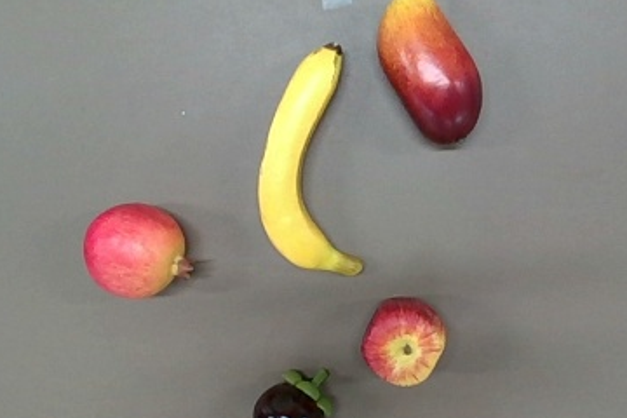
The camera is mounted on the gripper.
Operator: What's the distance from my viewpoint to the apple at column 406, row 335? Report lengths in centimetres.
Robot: Looks like 53.1 cm.
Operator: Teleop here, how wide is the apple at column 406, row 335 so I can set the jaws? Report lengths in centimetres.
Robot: About 6.1 cm, judging by the image.
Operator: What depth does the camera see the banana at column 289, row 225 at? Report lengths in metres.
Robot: Depth: 0.549 m.
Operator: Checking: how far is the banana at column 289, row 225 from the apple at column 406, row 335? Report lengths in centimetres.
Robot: Around 12.9 cm.
